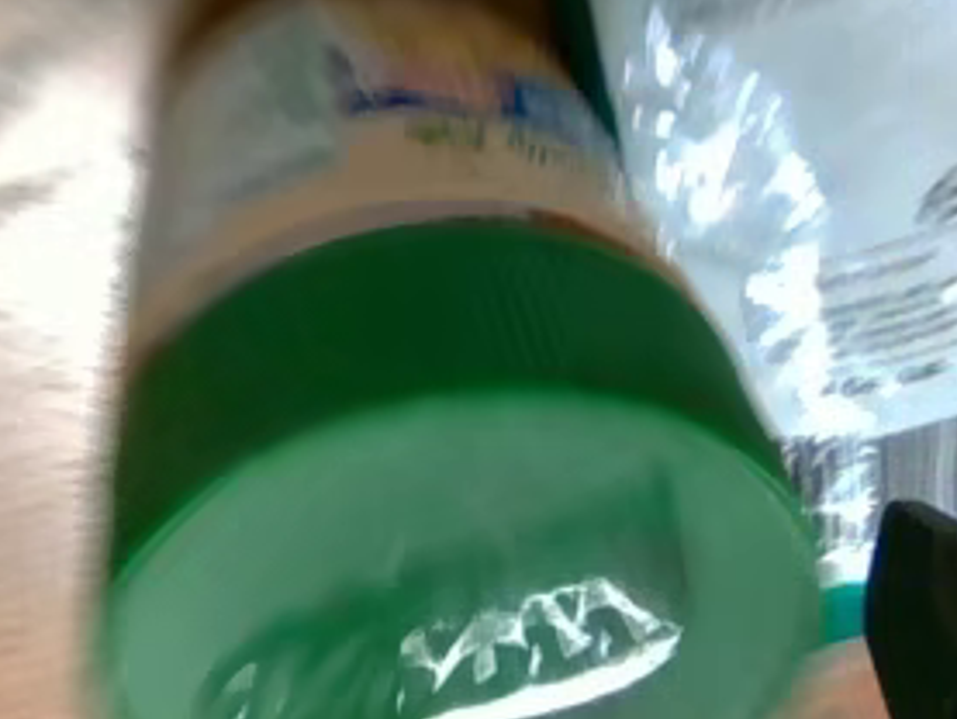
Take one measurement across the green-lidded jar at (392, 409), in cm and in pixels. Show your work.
Real size ≈ 5.8 cm
Endpoints: (126, 409), (751, 409)
Size in pixels = 751 - 126 = 625 px
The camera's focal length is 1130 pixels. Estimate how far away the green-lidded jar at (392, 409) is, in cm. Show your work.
Depth = focal length * real size / size in pixels = 1130 * 5.8 / 625 = 10.5 cm
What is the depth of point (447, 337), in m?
0.10
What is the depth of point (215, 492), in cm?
9.3
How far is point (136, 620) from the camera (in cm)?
9.9
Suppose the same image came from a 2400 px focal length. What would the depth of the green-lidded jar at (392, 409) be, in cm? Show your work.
Depth = focal length * real size / size in pixels = 2400 * 5.8 / 625 = 22.3 cm
